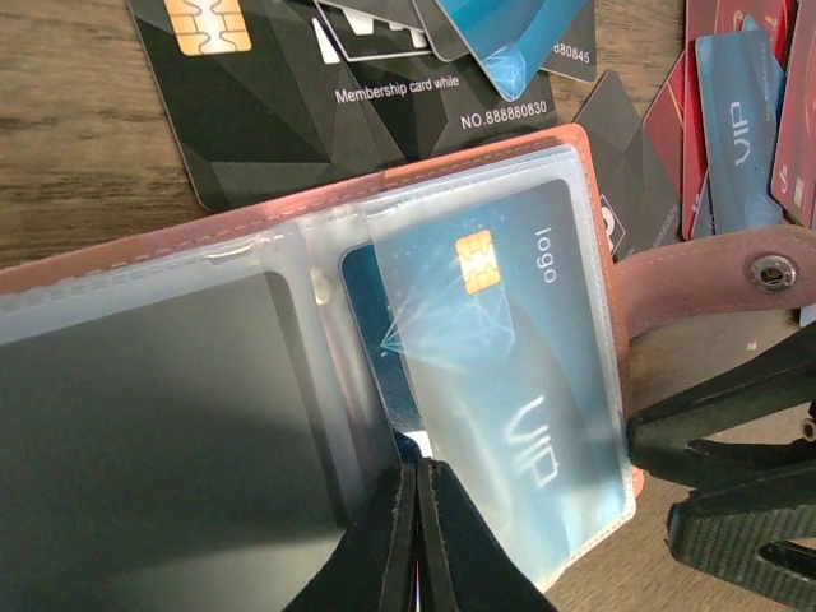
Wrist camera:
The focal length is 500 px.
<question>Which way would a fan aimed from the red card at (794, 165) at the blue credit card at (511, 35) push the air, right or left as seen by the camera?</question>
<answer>Left.</answer>
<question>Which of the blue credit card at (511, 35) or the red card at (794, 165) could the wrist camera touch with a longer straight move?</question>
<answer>The red card.</answer>
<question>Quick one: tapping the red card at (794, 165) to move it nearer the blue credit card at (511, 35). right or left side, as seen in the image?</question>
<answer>Right.</answer>
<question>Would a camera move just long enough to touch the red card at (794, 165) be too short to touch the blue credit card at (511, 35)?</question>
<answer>No.</answer>
